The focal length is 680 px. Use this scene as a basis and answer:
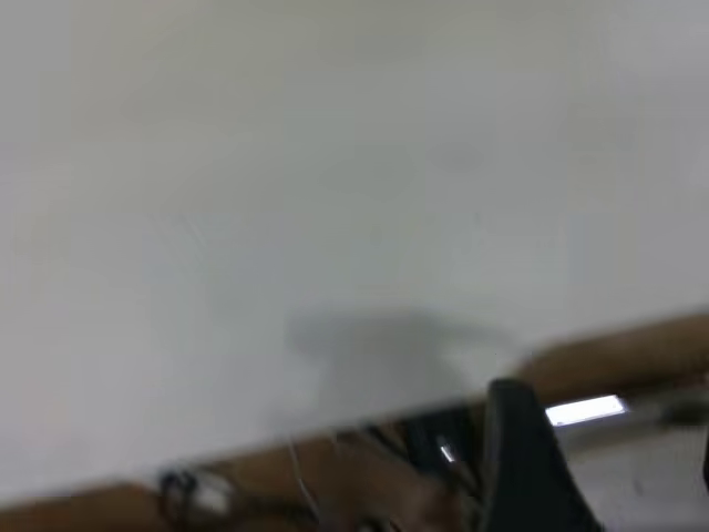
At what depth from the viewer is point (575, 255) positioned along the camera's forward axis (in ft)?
1.505

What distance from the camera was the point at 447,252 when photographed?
1.523 ft

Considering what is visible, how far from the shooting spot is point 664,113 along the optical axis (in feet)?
1.507

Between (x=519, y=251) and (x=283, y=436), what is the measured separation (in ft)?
0.672

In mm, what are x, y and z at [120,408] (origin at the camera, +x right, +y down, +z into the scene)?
(-167, 93, 473)

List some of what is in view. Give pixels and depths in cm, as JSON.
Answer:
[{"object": "pale table", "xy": [331, 166], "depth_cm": 47.2}]

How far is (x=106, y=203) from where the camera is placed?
48.0 centimetres

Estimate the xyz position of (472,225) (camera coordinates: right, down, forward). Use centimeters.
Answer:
(7.6, -3.3, 46.4)

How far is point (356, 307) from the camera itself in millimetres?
466

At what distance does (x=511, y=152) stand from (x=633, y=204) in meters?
0.088

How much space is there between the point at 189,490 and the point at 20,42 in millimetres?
340

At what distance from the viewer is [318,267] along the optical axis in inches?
18.48

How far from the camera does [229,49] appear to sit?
0.480 m

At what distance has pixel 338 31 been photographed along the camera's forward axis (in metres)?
0.476

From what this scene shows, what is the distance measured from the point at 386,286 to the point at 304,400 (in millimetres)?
97
